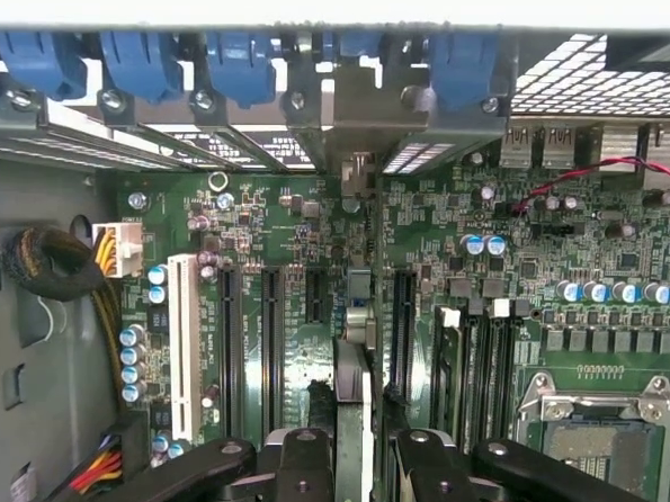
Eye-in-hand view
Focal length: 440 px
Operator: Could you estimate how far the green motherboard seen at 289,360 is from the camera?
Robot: about 8.3 inches
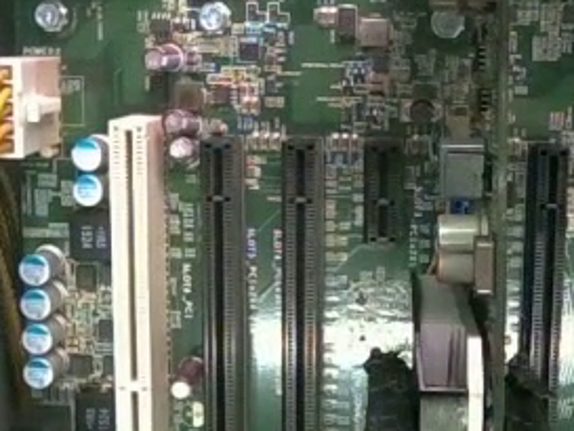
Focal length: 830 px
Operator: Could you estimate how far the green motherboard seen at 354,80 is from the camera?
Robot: about 8.1 inches
